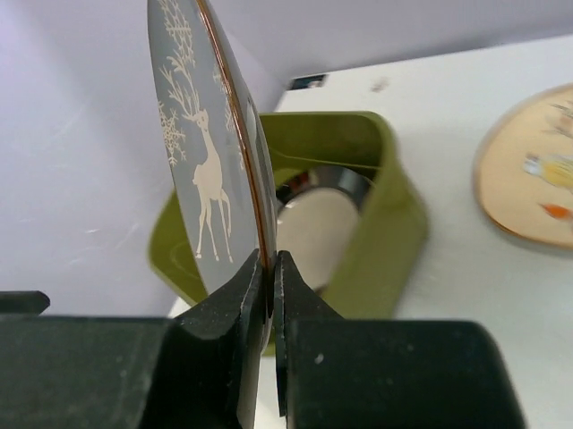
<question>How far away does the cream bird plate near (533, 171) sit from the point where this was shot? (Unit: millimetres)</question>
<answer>384 millimetres</answer>
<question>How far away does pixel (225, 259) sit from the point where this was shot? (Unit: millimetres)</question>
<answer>212 millimetres</answer>
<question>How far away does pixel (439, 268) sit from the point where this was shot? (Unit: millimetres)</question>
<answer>416 millimetres</answer>
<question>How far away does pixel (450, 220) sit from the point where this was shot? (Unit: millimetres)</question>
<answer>432 millimetres</answer>
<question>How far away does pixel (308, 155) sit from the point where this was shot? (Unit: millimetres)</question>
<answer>538 millimetres</answer>
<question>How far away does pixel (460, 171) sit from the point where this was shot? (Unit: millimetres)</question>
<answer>451 millimetres</answer>
